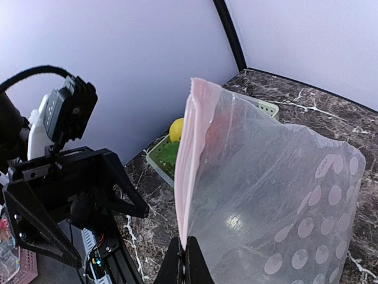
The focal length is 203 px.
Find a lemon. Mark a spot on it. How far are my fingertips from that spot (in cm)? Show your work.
Where the fingertips would meet: pixel (184, 245), depth ≈ 9.4 cm
Lemon: pixel (176, 129), depth ≈ 47.6 cm
Ahead = object depth - fingertip depth = 47.6 - 9.4 = 38.2 cm
Right of the fingertips ≈ -1.8 cm
Down from the fingertips ≈ -8.3 cm
Total distance = √(ahead² + right² + down²) = √(38.2² + (-1.8)² + (-8.3)²) = 39.1 cm
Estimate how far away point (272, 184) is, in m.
0.301
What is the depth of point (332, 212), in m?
0.254
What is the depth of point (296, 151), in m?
0.313
